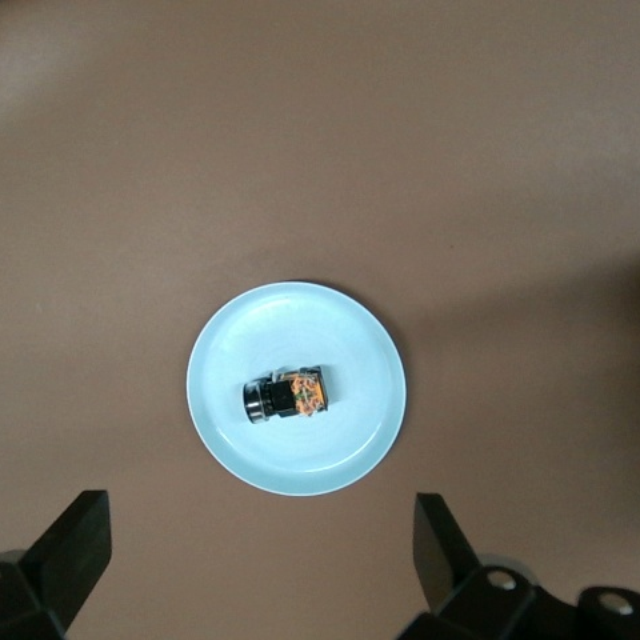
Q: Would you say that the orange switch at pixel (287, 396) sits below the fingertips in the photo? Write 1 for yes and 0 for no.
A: 0
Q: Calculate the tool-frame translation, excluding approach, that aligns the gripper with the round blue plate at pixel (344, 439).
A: 2.1 in to the right, 2.4 in down
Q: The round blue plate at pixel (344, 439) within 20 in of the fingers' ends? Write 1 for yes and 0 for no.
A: 1
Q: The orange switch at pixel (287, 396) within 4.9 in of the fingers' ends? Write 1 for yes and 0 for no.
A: 0
